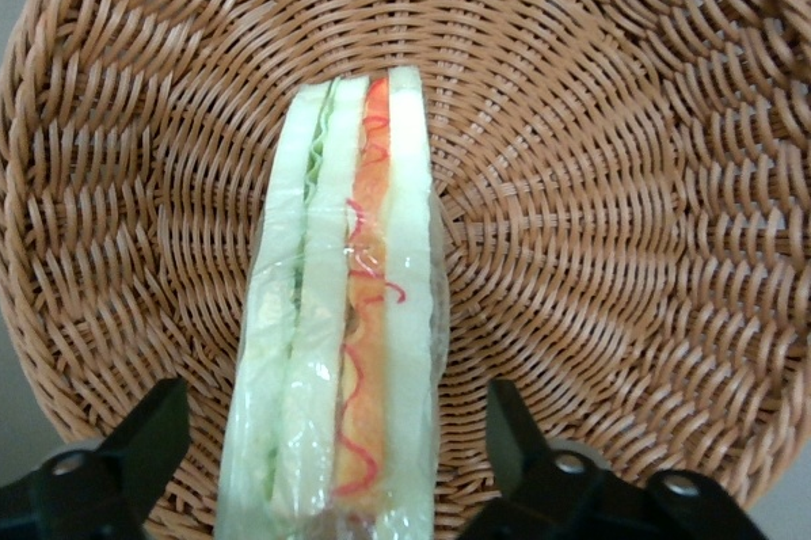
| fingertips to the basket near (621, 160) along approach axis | 1.9 in. |
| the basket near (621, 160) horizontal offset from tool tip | 4.1 in right. |
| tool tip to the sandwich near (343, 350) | 1.7 in. |
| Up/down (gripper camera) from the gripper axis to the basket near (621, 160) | Up. |
